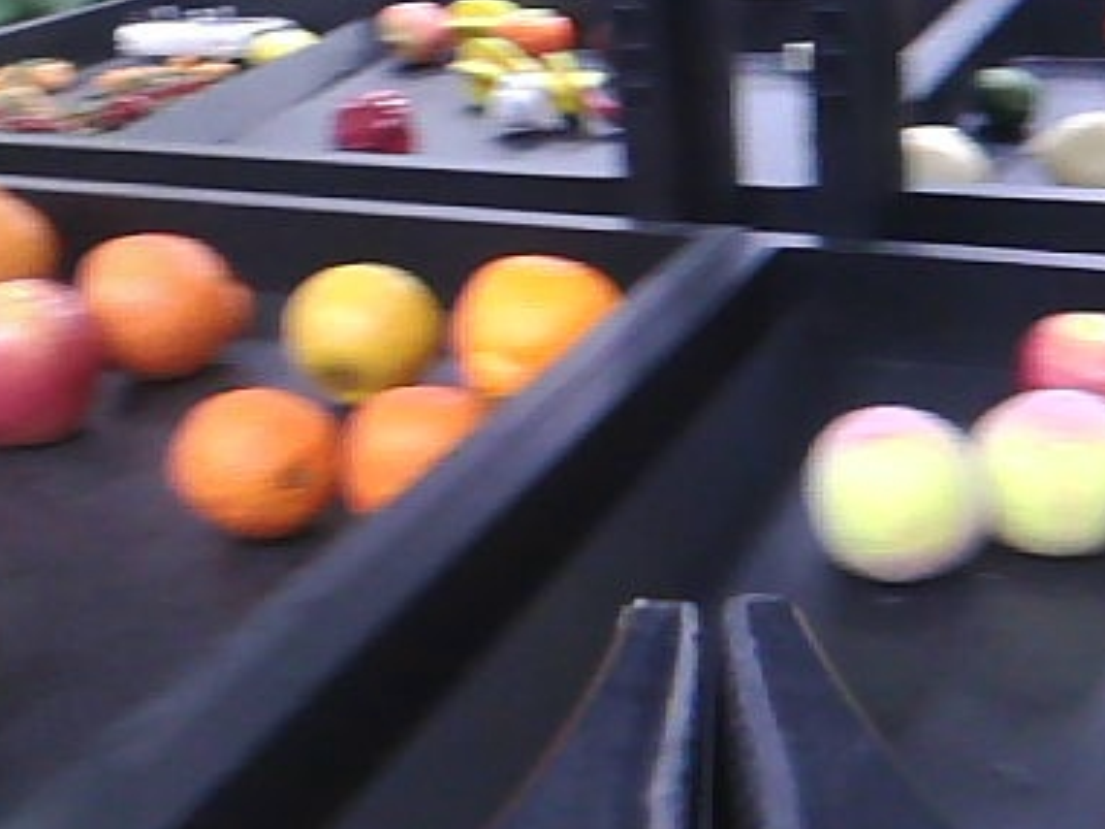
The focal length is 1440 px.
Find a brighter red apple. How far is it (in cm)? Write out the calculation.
Position in the image: (4, 356)
Edges: (5, 283), (5, 443)
Size in pixels = 443 - 283 = 160 px
True size ≈ 9.1 cm
Distance from the camera = focal length · true size / size in pixels = 1440 · 9.1 / 160 = 81.9 cm
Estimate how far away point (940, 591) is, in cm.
64.1
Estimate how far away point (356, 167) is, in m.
1.121
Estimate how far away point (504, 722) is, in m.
0.549
